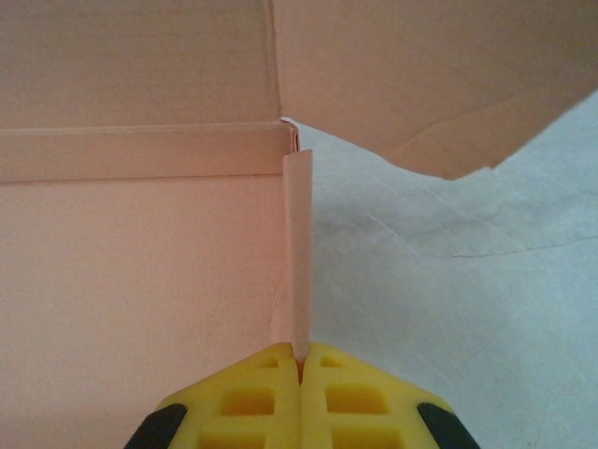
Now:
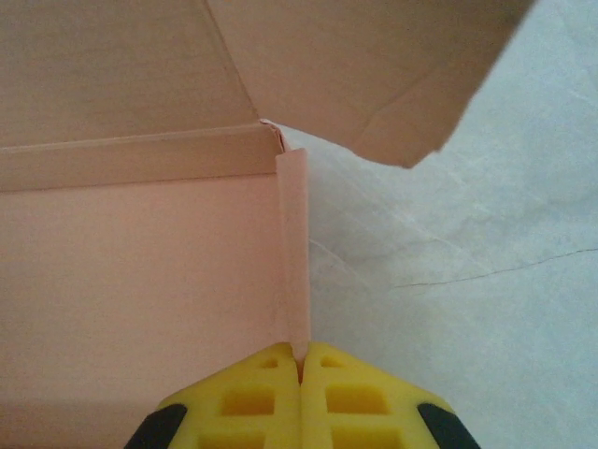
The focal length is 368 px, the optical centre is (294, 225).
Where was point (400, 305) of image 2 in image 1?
[443, 273]
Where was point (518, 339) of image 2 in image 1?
[548, 308]
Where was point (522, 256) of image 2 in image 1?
[553, 237]
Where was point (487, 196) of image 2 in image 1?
[521, 186]
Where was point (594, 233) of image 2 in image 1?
out of view
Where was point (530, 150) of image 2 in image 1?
[562, 147]
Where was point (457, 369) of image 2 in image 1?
[491, 330]
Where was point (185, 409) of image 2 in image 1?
on the gripper
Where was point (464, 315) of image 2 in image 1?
[499, 284]
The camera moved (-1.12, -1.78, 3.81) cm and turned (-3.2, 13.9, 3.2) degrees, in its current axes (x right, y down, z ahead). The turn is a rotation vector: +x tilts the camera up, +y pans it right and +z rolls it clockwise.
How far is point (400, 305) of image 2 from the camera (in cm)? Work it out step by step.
In image 1: (443, 273)
Lens distortion: small
With the camera's turn undone = (443, 273) rotated by (3.2, -13.9, -3.2) degrees = (348, 244)
Parallax in y = 244 - 305 = -61 px
Pixels from centre = 244 - 225 = 19 px
Depth = (focal length * move down - pixels from centre * move ahead) / parallax = (368 * (-1.78) - 19 * 3.81) / (-61) = (-655.04 - 72.39) / (-61) = -727.43 / (-61) = 11.9 cm
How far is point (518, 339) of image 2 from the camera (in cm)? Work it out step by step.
In image 1: (548, 308)
Lens distortion: small
With the camera's turn undone = (548, 308) rotated by (3.2, -13.9, -3.2) degrees = (435, 268)
Parallax in x = 435 - 518 = -83 px
Pixels from centre = 435 - 294 = 141 px
Depth = (focal length * move right - pixels from centre * move ahead) / parallax = (368 * (-1.12) - 141 * 3.81) / (-83) = (-412.16 - 537.21) / (-83) = -949.37 / (-83) = 11.4 cm
